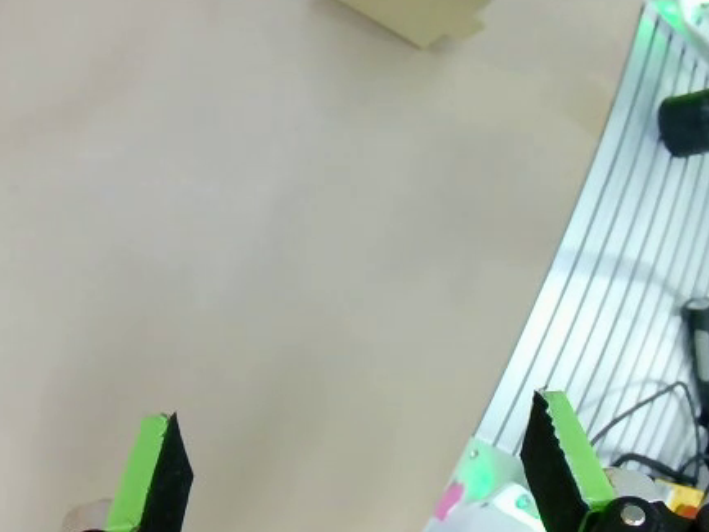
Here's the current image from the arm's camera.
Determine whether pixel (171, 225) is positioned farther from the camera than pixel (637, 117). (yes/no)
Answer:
No.
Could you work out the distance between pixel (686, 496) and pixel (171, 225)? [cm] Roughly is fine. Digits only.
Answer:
70
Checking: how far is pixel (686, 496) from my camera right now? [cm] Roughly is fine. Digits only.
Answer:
65
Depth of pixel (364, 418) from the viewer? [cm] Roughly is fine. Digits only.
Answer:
38
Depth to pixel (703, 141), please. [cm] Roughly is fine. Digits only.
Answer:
63
